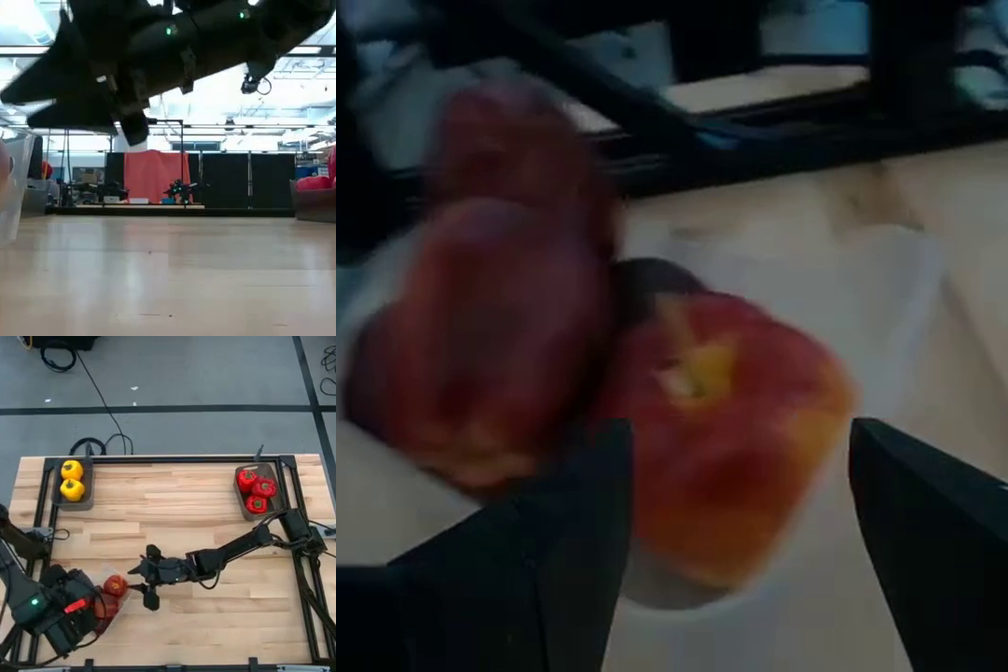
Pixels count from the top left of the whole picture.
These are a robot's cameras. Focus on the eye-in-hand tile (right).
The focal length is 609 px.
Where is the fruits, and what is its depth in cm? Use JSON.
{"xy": [714, 430], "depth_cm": 14.3}
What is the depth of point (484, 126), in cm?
21.6
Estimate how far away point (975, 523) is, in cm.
6.8
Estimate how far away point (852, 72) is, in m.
0.427
